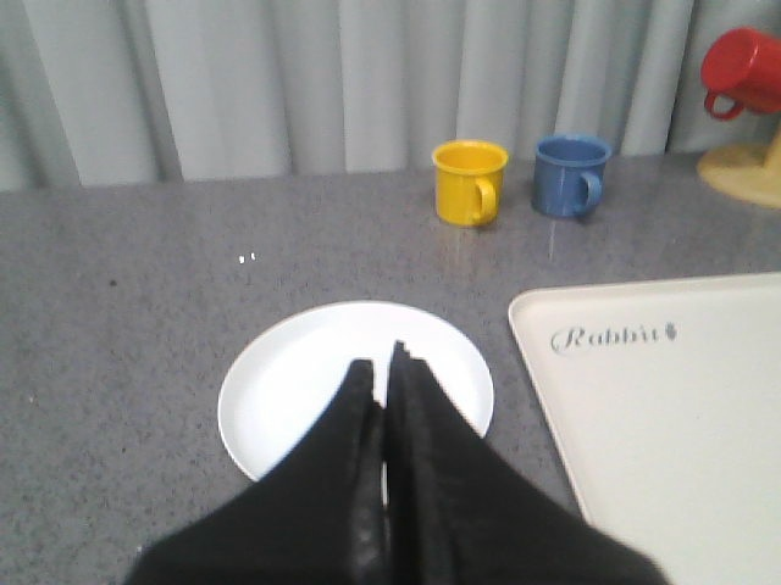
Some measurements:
Would swinging the camera left bring the red cup at <741, 66> closer to the middle of the image? Answer in JSON. Answer: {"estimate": "no"}
Always grabbing the rightmost remaining item in view, which of the red cup at <741, 66> or the blue cup at <570, 159> gets picked second? Answer in JSON. Answer: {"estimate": "the blue cup"}
Which half of the photo, left or right, would you crop off to get rid of the blue cup at <570, 159>? Answer in JSON. Answer: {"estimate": "right"}
